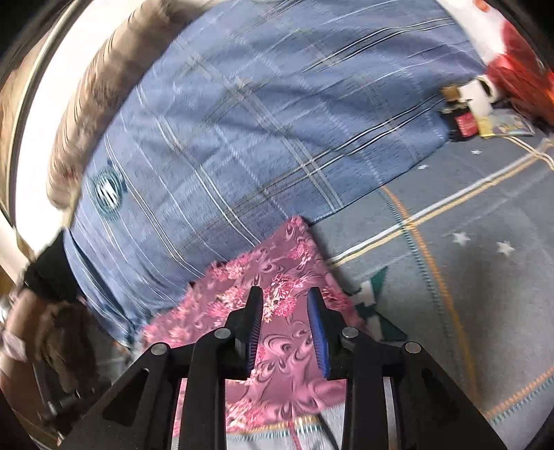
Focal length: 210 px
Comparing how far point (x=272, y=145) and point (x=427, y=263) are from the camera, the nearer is point (x=427, y=263).
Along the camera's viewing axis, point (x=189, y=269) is 0.430 metres out.
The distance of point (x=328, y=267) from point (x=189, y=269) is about 0.319 metres.
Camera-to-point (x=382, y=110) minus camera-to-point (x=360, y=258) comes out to 0.037 metres.
